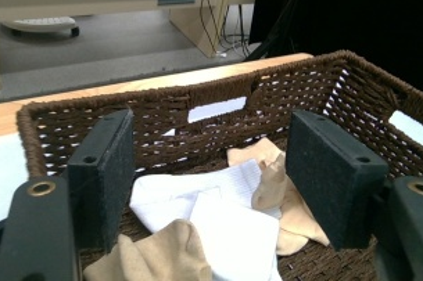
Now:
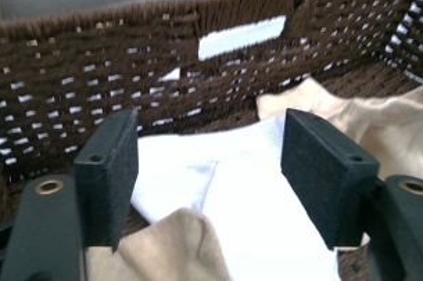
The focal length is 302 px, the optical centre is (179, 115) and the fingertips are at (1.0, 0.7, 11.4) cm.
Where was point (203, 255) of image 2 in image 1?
[189, 247]
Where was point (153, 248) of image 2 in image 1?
[155, 248]
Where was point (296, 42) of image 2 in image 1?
[253, 113]
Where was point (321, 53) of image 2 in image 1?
[272, 120]
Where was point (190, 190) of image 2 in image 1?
[180, 211]
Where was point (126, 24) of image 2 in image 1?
[145, 101]
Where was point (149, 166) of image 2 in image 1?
[151, 195]
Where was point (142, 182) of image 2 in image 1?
[145, 203]
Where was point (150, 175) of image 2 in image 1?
[151, 200]
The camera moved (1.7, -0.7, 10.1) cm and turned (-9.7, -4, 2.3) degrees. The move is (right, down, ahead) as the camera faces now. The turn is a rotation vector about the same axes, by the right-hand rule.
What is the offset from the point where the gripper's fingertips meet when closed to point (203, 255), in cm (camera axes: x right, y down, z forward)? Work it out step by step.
Match in image 1: (189, 247)
Lens distortion: small
Without the rotation = (189, 247) rotated by (9.7, 4, -2.3) degrees = (213, 189)
Shift in y = 189 - 255 = -66 px
Pixels from centre = 189 - 115 = 74 px
Depth = (focal length · move down - pixels from centre · move ahead) / shift = (302 · (-0.7) - 74 · 10.1) / (-66) = (-211.4 - 747.4) / (-66) = -958.8 / (-66) = 14.5 cm
Right of the camera = (x - centre x) · depth / focal length = (203 - 179) · 14.5 / 302 = 1.2 cm
Down from the camera = (y - centre y) · depth / focal length = (255 - 115) · 14.5 / 302 = 6.7 cm
From the fingertips = (right, down, depth) - fingertips = (1.2, 6.7, 14.5) - (1.0, 0.7, 11.4) = (0.2, 6.0, 3.1) cm
Would the fingertips close on that exact spot? no
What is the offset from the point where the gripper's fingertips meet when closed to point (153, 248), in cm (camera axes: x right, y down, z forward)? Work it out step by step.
Match in image 1: (155, 248)
Lens distortion: small
Without the rotation = (155, 248) rotated by (9.7, 4, -2.3) degrees = (181, 191)
Shift in y = 191 - 248 = -57 px
Pixels from centre = 191 - 115 = 76 px
Depth = (focal length · move down - pixels from centre · move ahead) / shift = (302 · (-0.7) - 76 · 10.1) / (-57) = (-211.4 - 767.6) / (-57) = -979 / (-57) = 17.2 cm
Right of the camera = (x - centre x) · depth / focal length = (153 - 179) · 17.2 / 302 = -1.5 cm
Down from the camera = (y - centre y) · depth / focal length = (248 - 115) · 17.2 / 302 = 7.6 cm
From the fingertips = (right, down, depth) - fingertips = (-1.5, 7.6, 17.2) - (1.0, 0.7, 11.4) = (-2.5, 6.9, 5.8) cm
Would the fingertips close on that exact spot? no
